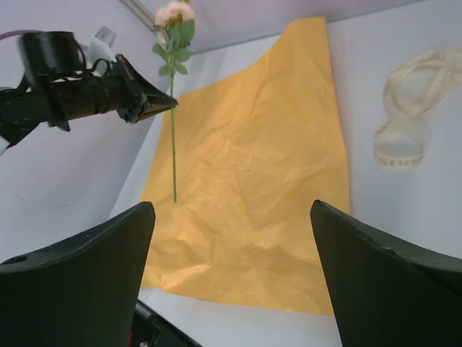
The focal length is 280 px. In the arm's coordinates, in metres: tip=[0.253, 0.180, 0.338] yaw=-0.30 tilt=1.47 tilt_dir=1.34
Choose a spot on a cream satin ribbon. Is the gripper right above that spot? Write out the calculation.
Cream satin ribbon: at (411, 100)
Spot straight below the gripper: (372, 291)
Error right in the picture ≈ 0.127 m
Error up in the picture ≈ 0.259 m
Picture right, in the arm's axes = (cos(yaw), sin(yaw)) = (cos(-0.30), sin(-0.30)) = (0.955, -0.296)
Picture up, in the arm's axes = (-sin(yaw), cos(yaw)) = (0.296, 0.955)
Move = error right × picture right + error up × picture up = 0.127 × (0.955, -0.296) + 0.259 × (0.296, 0.955) = (0.198, 0.210) m
Goal = tip + move = (0.253, 0.180) + (0.198, 0.210) = (0.451, 0.390) m
Length of the move = √(0.198² + 0.210²) = 0.289 m
Lined up (within 0.02 m)? 0.289 ≥ 0.02, so no
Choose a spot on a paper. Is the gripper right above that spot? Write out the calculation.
Paper: at (260, 147)
Spot straight below the gripper: (372, 291)
Error right in the picture ≈ -0.140 m
Error up in the picture ≈ 0.285 m
Picture right, in the arm's axes = (cos(yaw), sin(yaw)) = (cos(-0.30), sin(-0.30)) = (0.955, -0.296)
Picture up, in the arm's axes = (-sin(yaw), cos(yaw)) = (0.296, 0.955)
Move = error right × picture right + error up × picture up = -0.140 × (0.955, -0.296) + 0.285 × (0.296, 0.955) = (-0.049, 0.314) m
Goal = tip + move = (0.253, 0.180) + (-0.049, 0.314) = (0.204, 0.494) m
Length of the move = √((-0.049)² + 0.314²) = 0.318 m
Lined up (within 0.02 m)? 0.318 ≥ 0.02, so no
